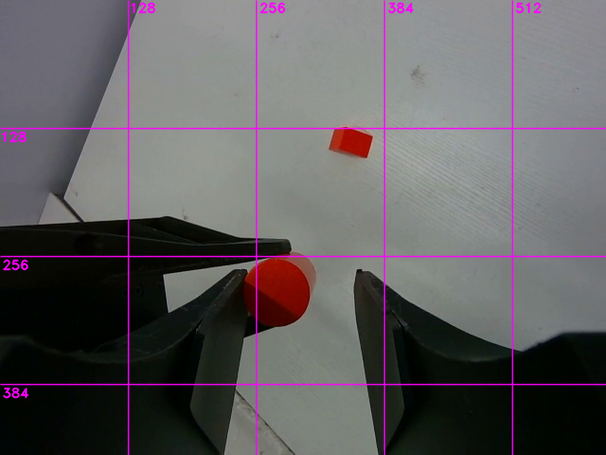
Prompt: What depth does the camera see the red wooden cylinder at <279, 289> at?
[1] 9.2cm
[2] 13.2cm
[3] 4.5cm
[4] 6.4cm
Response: 2

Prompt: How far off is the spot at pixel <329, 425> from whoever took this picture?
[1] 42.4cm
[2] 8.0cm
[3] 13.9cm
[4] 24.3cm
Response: 1

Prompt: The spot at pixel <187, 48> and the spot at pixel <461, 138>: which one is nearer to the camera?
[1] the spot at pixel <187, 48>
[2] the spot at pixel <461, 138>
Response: 2

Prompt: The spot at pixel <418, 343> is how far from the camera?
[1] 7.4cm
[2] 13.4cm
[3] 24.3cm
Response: 1

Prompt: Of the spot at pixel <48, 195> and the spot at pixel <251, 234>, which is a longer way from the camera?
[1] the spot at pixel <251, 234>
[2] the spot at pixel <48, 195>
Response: 2

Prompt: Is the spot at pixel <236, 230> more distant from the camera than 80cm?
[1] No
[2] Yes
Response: 1

